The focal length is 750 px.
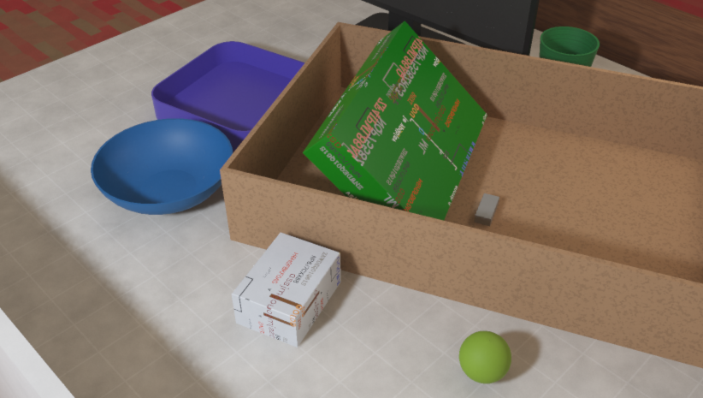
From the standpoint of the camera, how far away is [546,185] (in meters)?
1.08

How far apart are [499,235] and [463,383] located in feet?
0.55

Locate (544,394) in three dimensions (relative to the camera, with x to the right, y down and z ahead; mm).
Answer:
(210, 213, 818)

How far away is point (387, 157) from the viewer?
93.8cm

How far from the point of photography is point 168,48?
4.515ft

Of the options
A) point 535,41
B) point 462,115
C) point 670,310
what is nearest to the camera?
point 670,310

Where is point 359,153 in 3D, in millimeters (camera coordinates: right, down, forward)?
(10, -55, 905)

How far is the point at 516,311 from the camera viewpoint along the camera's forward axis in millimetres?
892

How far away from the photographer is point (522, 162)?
111.8 cm

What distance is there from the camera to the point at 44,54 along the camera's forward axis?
2.56m

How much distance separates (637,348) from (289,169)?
531 mm

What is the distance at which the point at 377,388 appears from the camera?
2.705 ft

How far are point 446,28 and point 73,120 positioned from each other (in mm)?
630

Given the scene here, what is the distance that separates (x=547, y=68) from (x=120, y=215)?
65.3cm

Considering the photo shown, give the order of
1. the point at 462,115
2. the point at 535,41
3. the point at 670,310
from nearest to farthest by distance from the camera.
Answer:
1. the point at 670,310
2. the point at 462,115
3. the point at 535,41

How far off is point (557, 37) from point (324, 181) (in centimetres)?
45.3

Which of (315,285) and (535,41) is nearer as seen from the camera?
(315,285)

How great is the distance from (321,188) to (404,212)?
0.781 feet

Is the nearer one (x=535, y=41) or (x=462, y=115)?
(x=462, y=115)

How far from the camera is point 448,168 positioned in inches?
40.03

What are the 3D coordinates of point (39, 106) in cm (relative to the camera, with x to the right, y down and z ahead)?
(-51.3, -15.2, 123.6)

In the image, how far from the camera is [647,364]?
2.781 feet
